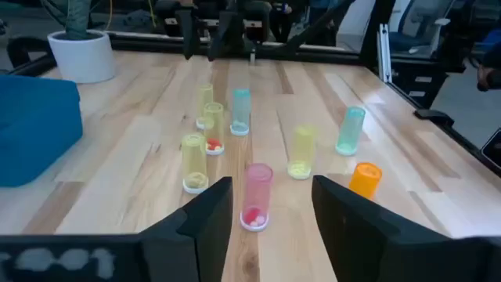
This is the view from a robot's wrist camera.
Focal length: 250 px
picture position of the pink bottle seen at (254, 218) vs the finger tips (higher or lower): Lower.
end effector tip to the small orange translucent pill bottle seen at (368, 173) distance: 13.8 centimetres.
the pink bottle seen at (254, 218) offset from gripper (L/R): Left by 0.8 centimetres.
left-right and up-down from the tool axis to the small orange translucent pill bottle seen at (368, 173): Right by 8.8 centimetres; down by 4.2 centimetres.
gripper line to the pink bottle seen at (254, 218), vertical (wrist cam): Down by 8.6 centimetres.
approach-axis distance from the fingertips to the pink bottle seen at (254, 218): 9.6 centimetres.
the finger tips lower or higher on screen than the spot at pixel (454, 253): Higher.
